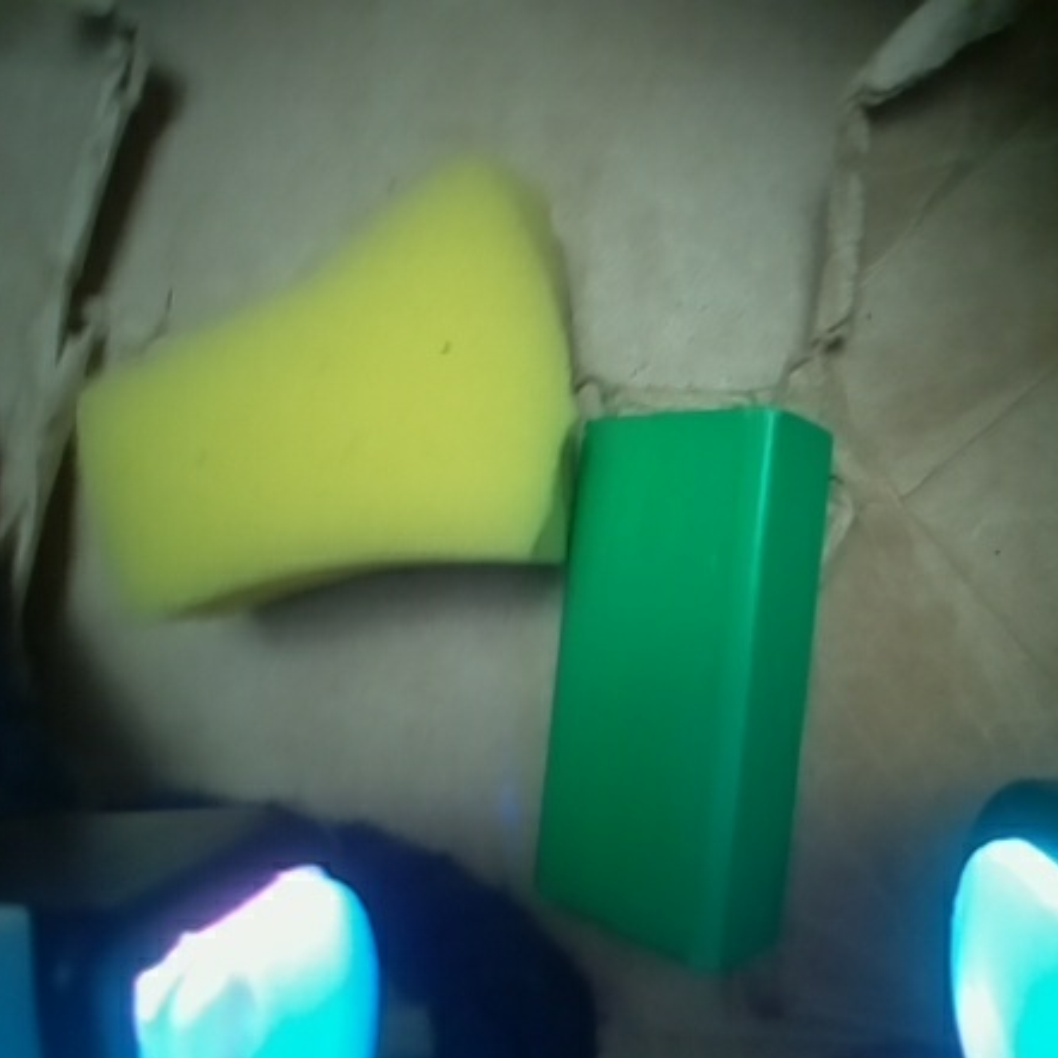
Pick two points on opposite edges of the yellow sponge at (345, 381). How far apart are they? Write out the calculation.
True span ≈ 5.3 cm
Edge pixels: (76, 417), (568, 353)
Span in pixels = √((568 − 76)² + (417 − 353)²) = 496 px
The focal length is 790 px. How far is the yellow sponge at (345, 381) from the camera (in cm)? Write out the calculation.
Depth = focal length × true span ÷ span in pixels = 790 × 5.3 ÷ 496 = 8.4 cm
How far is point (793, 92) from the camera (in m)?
0.107
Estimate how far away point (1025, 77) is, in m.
0.100
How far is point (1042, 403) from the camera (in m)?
0.106
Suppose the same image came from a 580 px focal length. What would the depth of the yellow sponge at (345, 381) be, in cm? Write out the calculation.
Depth = focal length × true span ÷ span in pixels = 580 × 5.3 ÷ 496 = 6.2 cm
